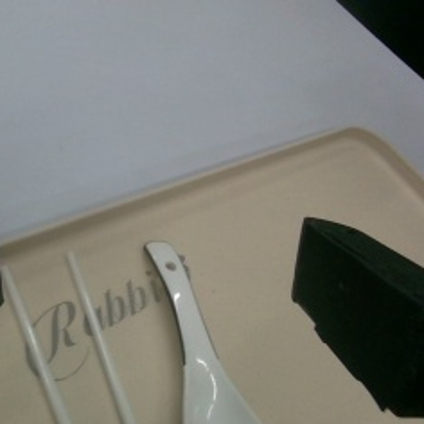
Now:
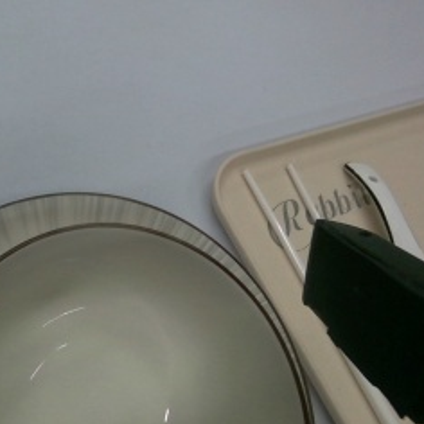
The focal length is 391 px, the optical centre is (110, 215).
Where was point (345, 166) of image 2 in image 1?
[144, 247]
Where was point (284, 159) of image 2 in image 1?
[66, 243]
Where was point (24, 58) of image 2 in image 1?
out of view
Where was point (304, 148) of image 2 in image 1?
[95, 227]
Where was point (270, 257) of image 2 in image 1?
[19, 395]
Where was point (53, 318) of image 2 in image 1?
out of view
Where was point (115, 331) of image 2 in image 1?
out of view
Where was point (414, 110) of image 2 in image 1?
[232, 171]
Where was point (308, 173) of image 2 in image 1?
[95, 261]
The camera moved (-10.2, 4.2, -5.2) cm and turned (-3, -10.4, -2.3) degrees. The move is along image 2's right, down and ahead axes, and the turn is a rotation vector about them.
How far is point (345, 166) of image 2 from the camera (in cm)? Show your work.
Same point in image 1: (144, 247)
Lens distortion: small
Corrected for the turn = (144, 247) rotated by (3, 10.4, 2.3) degrees = (216, 230)
Disparity in x = 216 - 345 = -129 px
Pixels from centre = 216 - 110 = 106 px
Depth = (focal length * move right - pixels from centre * move ahead) / disparity = (391 * (-10.2) - 106 * (-5.2)) / (-129) = (-3988.2 - (-551.2)) / (-129) = -3437 / (-129) = 26.6 cm
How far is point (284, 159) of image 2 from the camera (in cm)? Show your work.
Same point in image 1: (66, 243)
Lens distortion: small
Corrected for the turn = (66, 243) rotated by (3, 10.4, 2.3) degrees = (137, 222)
Disparity in x = 137 - 284 = -147 px
Pixels from centre = 137 - 110 = 27 px
Depth = (focal length * move right - pixels from centre * move ahead) / disparity = (391 * (-10.2) - 27 * (-5.2)) / (-147) = (-3988.2 - (-140.4)) / (-147) = -3847.8 / (-147) = 26.2 cm
